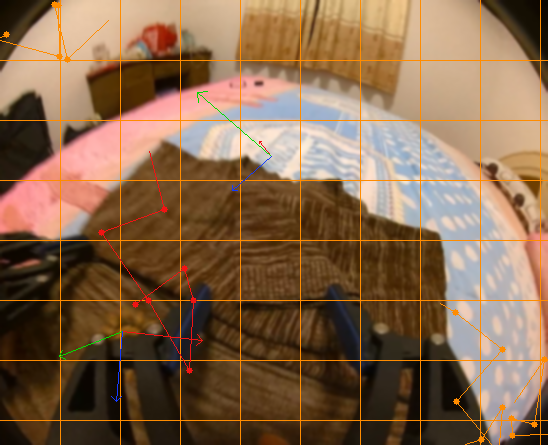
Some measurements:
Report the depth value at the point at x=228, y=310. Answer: 12.5 cm
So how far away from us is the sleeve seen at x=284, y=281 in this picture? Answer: 14.0 cm
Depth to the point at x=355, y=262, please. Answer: 16.4 cm
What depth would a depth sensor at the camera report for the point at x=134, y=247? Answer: 14.9 cm
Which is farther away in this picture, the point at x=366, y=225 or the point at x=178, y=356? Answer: the point at x=366, y=225
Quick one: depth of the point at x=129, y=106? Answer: 109.9 cm
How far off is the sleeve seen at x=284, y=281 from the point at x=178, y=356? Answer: 9.0 cm
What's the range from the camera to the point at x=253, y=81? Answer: 81.7 cm
